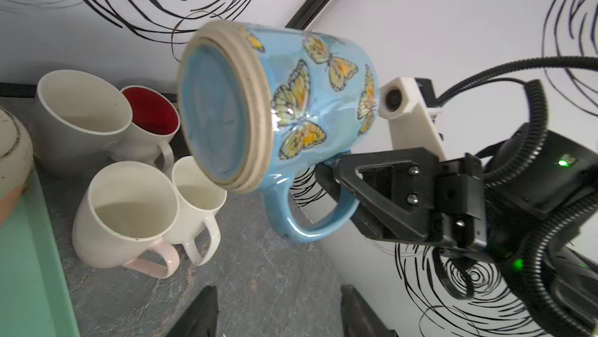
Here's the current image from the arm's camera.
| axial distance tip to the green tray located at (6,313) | 6 centimeters |
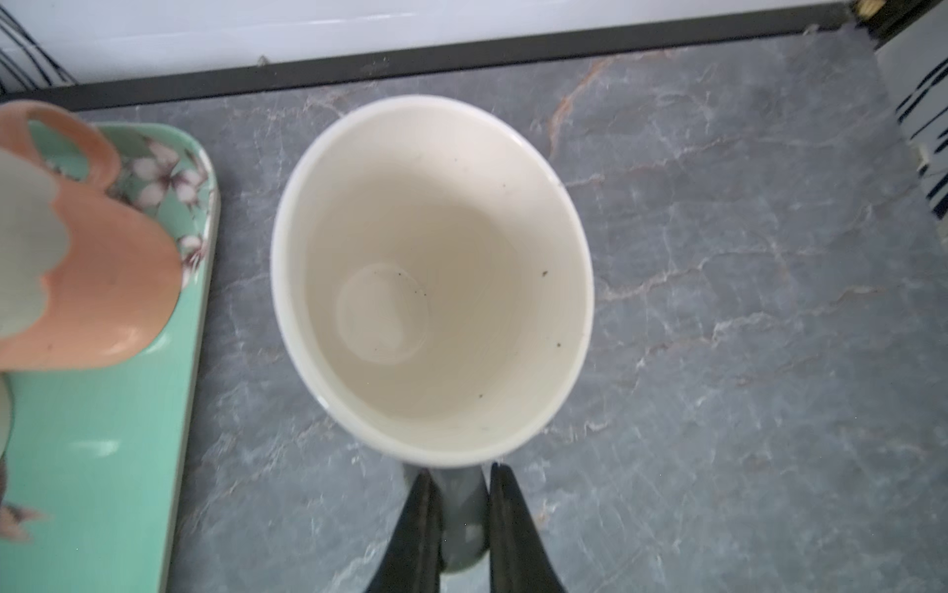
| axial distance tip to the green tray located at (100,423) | 7 centimeters |
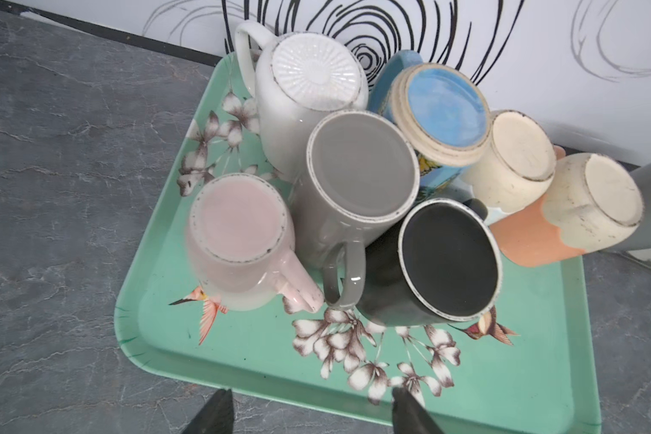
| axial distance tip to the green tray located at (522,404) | 12 centimeters |
